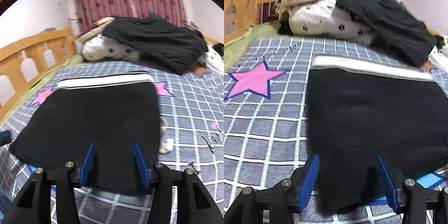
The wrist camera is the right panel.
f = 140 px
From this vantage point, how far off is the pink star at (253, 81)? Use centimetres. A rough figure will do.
approx. 28 centimetres
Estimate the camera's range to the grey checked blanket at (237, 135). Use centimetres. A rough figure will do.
approx. 18 centimetres
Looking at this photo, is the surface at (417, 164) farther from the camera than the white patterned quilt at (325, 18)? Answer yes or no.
no
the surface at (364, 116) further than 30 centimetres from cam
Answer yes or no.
no
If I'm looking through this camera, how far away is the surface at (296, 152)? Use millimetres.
approx. 179 millimetres
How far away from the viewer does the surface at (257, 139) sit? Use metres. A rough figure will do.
approx. 0.18 metres
